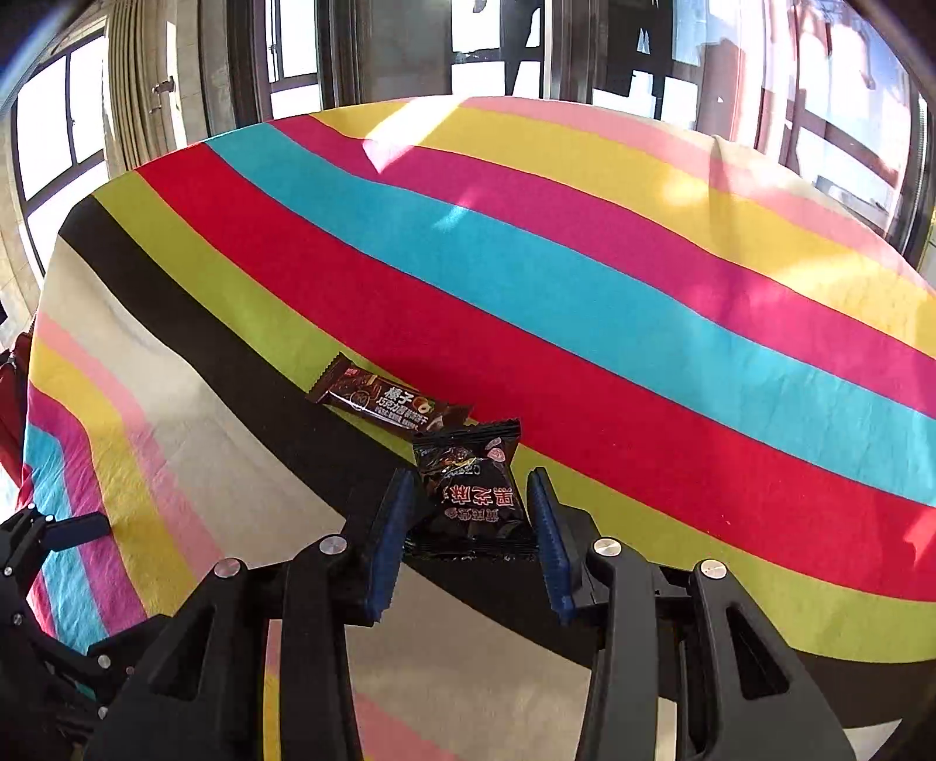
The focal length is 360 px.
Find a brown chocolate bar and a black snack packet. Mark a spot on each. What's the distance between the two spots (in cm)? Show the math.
Brown chocolate bar: pixel (386, 398), depth ≈ 19.3 cm
Black snack packet: pixel (474, 498), depth ≈ 11.1 cm
Offset in the image plane ≈ 5.5 cm
Depth offset = 19.3 − 11.1 = 8.2 cm
Distance = √(offset in the image plane² + depth offset²) = √(5.5² + 8.2²) = 9.9 cm
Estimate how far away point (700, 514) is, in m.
0.152
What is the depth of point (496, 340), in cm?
22.3
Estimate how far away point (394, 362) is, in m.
0.226
